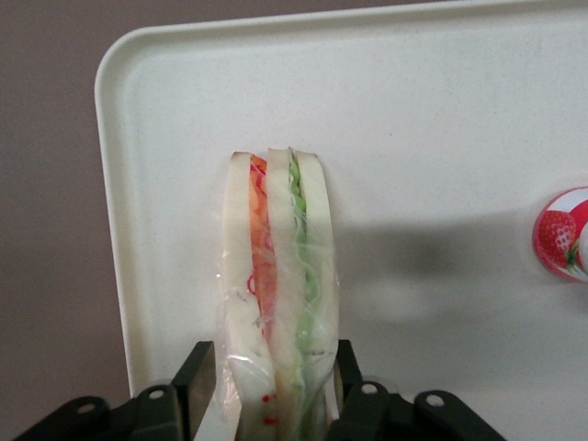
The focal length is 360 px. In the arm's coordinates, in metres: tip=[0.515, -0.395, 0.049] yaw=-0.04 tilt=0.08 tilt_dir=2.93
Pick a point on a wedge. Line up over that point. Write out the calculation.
Wedge: at (279, 303)
Going straight down, the gripper lands at: (270, 339)
Error right in the picture ≈ 0.008 m
Error up in the picture ≈ 0.027 m
Picture right, in the arm's axes = (cos(yaw), sin(yaw)) = (cos(-0.04), sin(-0.04)) = (0.999, -0.040)
Picture up, in the arm's axes = (-sin(yaw), cos(yaw)) = (0.040, 0.999)
Move = error right * picture right + error up * picture up = 0.008 * (0.999, -0.040) + 0.027 * (0.040, 0.999) = (0.009, 0.027) m
Goal = tip + move = (0.515, -0.395) + (0.009, 0.027) = (0.524, -0.368) m
Distance to move = sqrt(0.009^2 + 0.027^2) = 0.028 m
Lined up before moving (within 0.02 m)? 0.028 >= 0.02, so no
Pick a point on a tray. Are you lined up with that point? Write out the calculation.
Tray: at (441, 119)
Going straight down, the gripper lands at: (270, 339)
Error right in the picture ≈ 0.086 m
Error up in the picture ≈ 0.103 m
Picture right, in the arm's axes = (cos(yaw), sin(yaw)) = (cos(-0.04), sin(-0.04)) = (0.999, -0.040)
Picture up, in the arm's axes = (-sin(yaw), cos(yaw)) = (0.040, 0.999)
Move = error right * picture right + error up * picture up = 0.086 * (0.999, -0.040) + 0.103 * (0.040, 0.999) = (0.090, 0.099) m
Goal = tip + move = (0.515, -0.395) + (0.090, 0.099) = (0.605, -0.296) m
Distance to move = sqrt(0.090^2 + 0.099^2) = 0.134 m
Lined up (within 0.02 m)? 0.134 >= 0.02, so no
